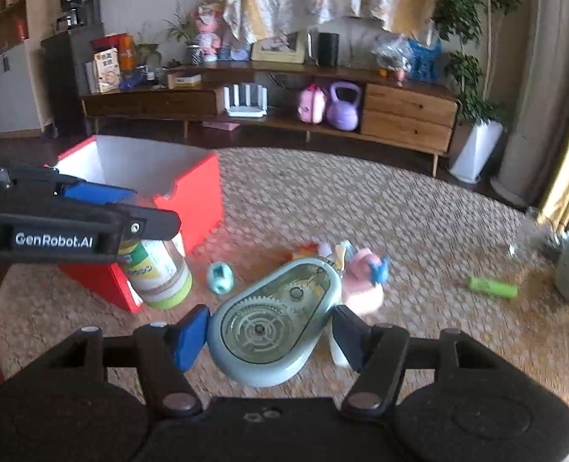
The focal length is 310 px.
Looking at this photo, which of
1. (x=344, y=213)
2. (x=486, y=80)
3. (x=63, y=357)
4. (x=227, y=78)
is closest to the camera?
(x=63, y=357)

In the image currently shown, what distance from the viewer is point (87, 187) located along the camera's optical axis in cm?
17.0

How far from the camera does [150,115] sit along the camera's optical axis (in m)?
1.883

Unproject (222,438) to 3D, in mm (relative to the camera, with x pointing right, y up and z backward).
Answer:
(-11, -37, -47)

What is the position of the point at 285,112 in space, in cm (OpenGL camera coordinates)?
(1.0, 73.6, -186.6)

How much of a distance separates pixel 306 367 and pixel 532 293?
0.364 m

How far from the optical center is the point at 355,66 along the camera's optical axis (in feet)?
5.641

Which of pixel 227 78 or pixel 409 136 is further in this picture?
pixel 227 78

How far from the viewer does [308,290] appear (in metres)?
0.139

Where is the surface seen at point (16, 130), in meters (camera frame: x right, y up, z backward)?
(-2.790, 1.087, -2.261)

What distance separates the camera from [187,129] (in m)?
2.066

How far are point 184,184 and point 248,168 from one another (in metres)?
0.259

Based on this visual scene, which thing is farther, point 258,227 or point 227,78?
point 227,78

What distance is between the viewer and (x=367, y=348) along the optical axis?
93mm

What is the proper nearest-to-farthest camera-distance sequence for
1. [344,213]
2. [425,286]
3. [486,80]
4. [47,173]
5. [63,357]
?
[63,357], [47,173], [425,286], [344,213], [486,80]

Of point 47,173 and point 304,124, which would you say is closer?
point 47,173

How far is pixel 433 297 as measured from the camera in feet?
1.173

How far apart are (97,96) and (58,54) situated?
22.90 inches

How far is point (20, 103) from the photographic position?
2040 mm

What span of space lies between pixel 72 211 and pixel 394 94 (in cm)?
164.9

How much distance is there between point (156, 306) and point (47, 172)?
0.120 meters

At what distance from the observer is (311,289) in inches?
5.48

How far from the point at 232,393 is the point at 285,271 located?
0.179 m
